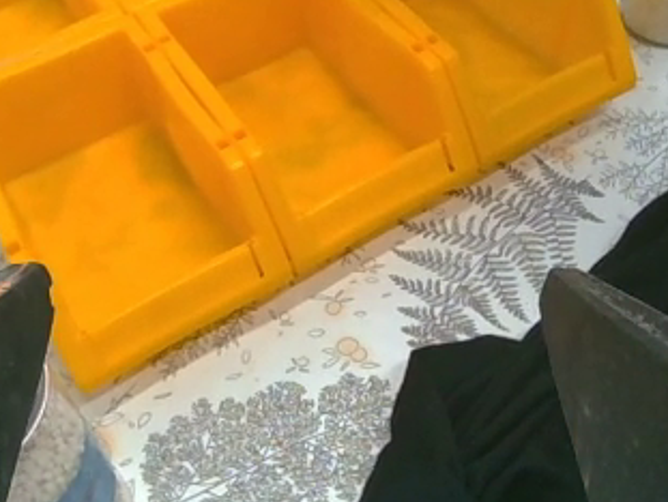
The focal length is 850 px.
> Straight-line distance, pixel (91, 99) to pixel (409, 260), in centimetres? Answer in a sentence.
That's roughly 21.4 centimetres.
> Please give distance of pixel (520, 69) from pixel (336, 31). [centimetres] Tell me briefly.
About 12.6 centimetres, straight-line.
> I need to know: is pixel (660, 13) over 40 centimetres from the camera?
Yep
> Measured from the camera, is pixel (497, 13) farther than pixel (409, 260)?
Yep
